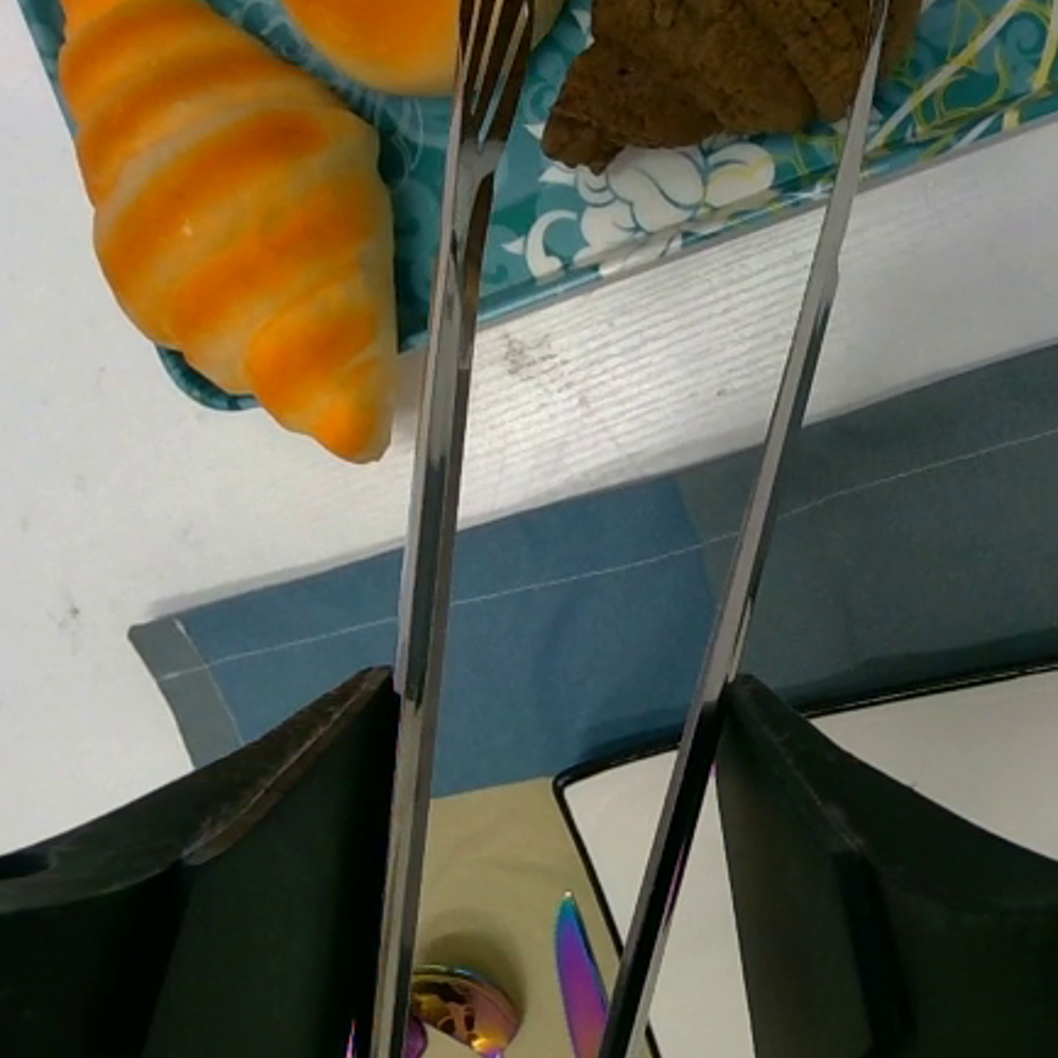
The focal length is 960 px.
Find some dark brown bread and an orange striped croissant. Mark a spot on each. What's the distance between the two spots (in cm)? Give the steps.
Dark brown bread: at (717, 42), depth ≈ 20.0 cm
Orange striped croissant: at (240, 199), depth ≈ 22.5 cm
Difference in the image plane ≈ 11.2 cm
Depth difference = 22.5 - 20.0 = 2.5 cm
Straight-line distance = √(difference in the image plane² + depth difference²) = √(11.2² + 2.5²) = 11.5 cm
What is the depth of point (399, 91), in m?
0.239
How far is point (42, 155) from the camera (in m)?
0.296
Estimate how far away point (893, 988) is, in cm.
6.2
